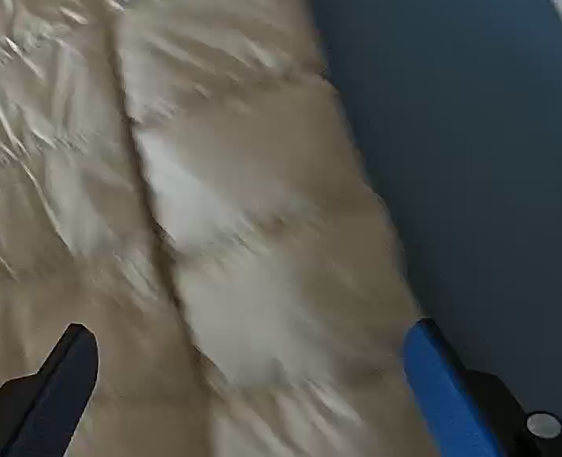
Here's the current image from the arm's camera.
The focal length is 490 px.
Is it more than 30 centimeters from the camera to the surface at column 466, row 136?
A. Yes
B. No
B. No
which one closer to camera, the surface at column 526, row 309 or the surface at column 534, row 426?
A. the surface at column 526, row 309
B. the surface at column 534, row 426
B. the surface at column 534, row 426
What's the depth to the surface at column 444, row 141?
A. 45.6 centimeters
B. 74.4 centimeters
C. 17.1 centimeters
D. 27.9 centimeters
C. 17.1 centimeters
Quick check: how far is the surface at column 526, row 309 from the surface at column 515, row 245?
2.3 centimeters
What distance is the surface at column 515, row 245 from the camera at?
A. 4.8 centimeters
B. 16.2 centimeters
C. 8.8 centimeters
B. 16.2 centimeters
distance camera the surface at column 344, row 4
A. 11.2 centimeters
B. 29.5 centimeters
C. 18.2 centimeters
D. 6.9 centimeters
C. 18.2 centimeters
